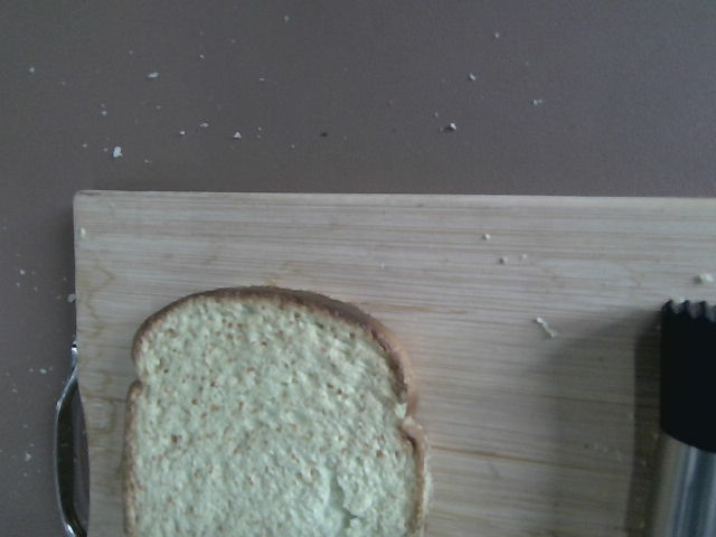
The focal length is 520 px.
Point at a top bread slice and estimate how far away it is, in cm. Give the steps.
Position in the image: (272, 425)
Edges: (126, 412), (413, 412)
Span in pixels = 413 - 126 = 287 px
Actual span ≈ 10.5 cm
Distance from the camera = focal length · actual span / span in pixels = 520 · 10.5 / 287 = 19.0 cm
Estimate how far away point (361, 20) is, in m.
0.194
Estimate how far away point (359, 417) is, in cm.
16.7
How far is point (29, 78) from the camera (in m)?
0.236
